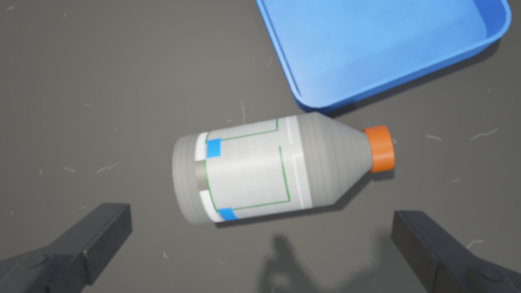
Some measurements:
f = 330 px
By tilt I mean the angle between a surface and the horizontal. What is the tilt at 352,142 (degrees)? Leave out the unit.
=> 39
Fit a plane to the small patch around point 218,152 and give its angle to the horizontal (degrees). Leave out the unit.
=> 23
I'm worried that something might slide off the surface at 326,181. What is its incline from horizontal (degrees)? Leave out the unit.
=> 29
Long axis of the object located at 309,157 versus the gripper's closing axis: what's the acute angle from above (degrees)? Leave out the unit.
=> 11
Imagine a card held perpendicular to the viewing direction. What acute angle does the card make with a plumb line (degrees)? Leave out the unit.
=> 80
